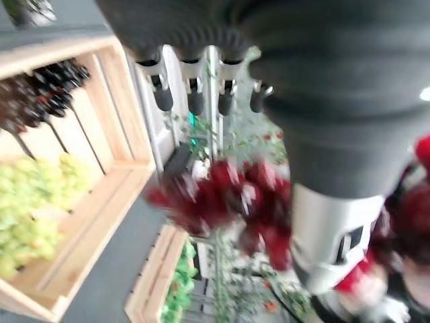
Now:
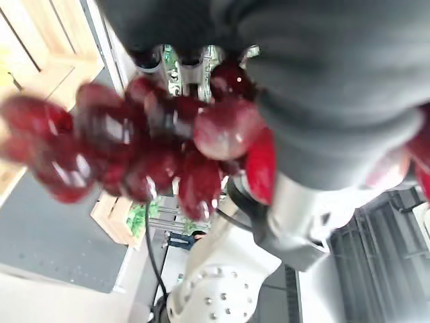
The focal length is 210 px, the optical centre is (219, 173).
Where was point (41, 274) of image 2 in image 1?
out of view
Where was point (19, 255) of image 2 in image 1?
out of view
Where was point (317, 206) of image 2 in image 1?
on the gripper
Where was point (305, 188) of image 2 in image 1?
on the gripper
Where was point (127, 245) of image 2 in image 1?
out of view
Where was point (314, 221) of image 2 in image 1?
on the gripper
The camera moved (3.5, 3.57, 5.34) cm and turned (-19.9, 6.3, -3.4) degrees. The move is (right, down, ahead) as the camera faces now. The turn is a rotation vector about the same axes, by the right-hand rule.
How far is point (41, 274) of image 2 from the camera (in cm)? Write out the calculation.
In image 1: out of view, so can't triangulate
Depth by eye ~ 55.9 cm
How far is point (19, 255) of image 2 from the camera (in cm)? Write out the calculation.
In image 1: out of view, so can't triangulate
Depth by eye ~ 48.8 cm
